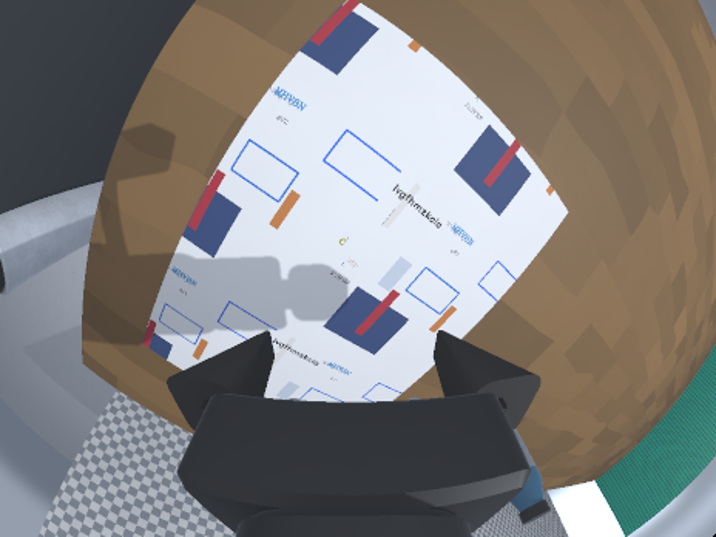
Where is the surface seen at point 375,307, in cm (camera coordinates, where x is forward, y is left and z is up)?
(19.0, -1.2, -2.7)

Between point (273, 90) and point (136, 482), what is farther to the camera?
point (136, 482)

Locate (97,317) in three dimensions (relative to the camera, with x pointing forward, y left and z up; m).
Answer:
(0.177, 0.232, -0.046)

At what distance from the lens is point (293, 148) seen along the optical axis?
0.475ft

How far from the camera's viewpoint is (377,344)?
0.668 feet

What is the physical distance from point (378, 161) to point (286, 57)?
0.265 ft

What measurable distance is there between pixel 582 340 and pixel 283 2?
1.280ft

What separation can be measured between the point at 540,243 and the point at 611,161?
4.19 inches

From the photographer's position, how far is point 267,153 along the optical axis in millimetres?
144

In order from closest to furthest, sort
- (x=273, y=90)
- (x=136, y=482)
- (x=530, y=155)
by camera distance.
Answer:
(x=273, y=90) < (x=530, y=155) < (x=136, y=482)

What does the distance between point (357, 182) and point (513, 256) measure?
0.123 meters

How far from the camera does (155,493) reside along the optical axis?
0.288 meters

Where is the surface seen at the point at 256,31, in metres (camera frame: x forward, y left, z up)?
(0.113, 0.056, 0.133)

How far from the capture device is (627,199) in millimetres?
174

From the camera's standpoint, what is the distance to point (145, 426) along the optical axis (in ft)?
1.242

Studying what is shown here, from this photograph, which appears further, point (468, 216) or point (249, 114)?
point (468, 216)

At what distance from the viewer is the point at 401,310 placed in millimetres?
193

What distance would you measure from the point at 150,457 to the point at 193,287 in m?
0.454

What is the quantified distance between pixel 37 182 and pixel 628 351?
1004 mm

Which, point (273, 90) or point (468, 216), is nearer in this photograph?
point (273, 90)

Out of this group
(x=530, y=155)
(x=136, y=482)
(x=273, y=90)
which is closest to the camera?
(x=273, y=90)

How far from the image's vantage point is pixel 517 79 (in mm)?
134

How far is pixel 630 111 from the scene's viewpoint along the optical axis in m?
0.141
